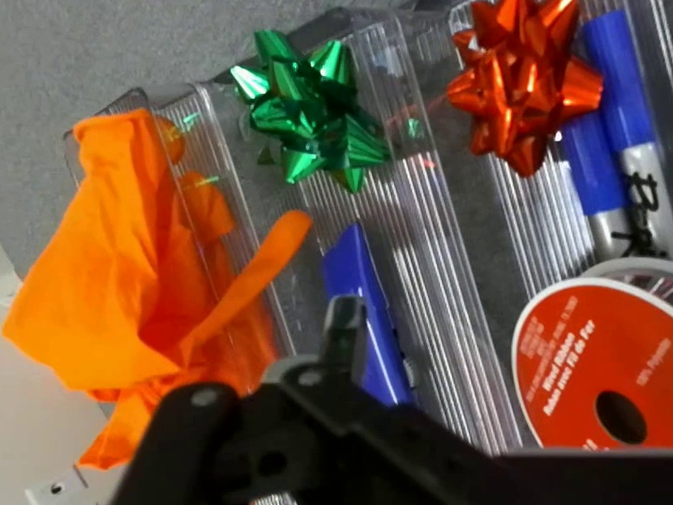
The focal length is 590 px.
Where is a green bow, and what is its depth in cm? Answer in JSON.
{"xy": [312, 118], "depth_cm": 22.0}
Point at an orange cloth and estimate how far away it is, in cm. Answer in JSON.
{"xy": [134, 284], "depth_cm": 20.1}
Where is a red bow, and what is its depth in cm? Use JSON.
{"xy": [526, 74], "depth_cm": 20.2}
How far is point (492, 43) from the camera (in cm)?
21.1
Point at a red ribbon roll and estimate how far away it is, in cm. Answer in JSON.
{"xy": [575, 357], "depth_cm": 20.9}
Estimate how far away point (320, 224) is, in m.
0.273
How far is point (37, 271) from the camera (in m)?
0.235
